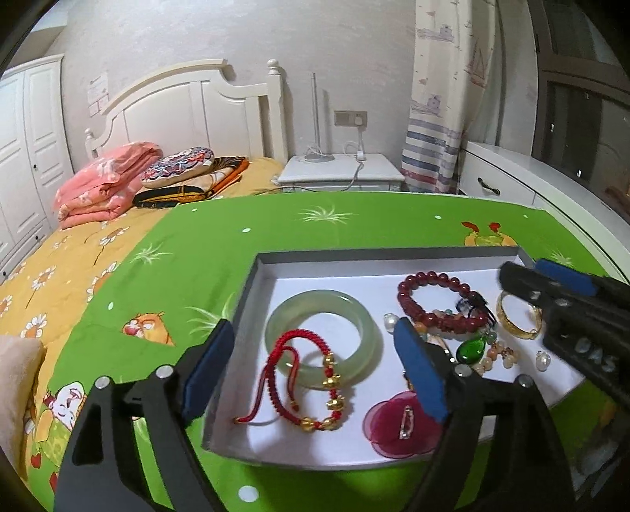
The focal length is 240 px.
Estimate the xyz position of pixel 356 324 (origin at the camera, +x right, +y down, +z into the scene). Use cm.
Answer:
(3.2, 4.8, 17.5)

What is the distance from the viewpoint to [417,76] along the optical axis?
76.4 cm

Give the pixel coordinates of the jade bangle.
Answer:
[323,335]

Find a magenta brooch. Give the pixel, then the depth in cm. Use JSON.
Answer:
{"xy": [398, 425], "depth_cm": 10.1}

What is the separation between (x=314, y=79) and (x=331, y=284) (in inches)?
47.22

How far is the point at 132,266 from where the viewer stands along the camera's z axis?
263 mm

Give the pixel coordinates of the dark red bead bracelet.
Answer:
(429, 311)

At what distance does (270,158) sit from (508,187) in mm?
1093

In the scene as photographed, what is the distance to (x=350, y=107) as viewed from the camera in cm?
108.2

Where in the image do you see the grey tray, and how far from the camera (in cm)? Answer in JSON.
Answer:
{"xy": [356, 261], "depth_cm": 22.0}

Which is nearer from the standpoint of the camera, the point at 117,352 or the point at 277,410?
the point at 277,410

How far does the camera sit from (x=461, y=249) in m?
0.210

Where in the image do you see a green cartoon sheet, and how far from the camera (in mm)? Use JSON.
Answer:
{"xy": [354, 225], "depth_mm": 310}

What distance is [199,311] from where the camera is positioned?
0.669ft

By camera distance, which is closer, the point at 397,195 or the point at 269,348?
the point at 269,348

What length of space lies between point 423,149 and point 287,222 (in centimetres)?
85.2

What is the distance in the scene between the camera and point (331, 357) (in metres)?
0.134

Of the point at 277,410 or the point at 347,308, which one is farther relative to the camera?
the point at 347,308

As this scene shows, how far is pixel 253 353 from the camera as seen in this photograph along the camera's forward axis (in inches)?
6.53

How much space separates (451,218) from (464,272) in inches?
5.14

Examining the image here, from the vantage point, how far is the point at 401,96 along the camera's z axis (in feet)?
3.334

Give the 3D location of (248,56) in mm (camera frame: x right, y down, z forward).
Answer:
(-343, -1060, 907)

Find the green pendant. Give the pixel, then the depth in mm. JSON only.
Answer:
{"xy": [471, 349], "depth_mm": 143}
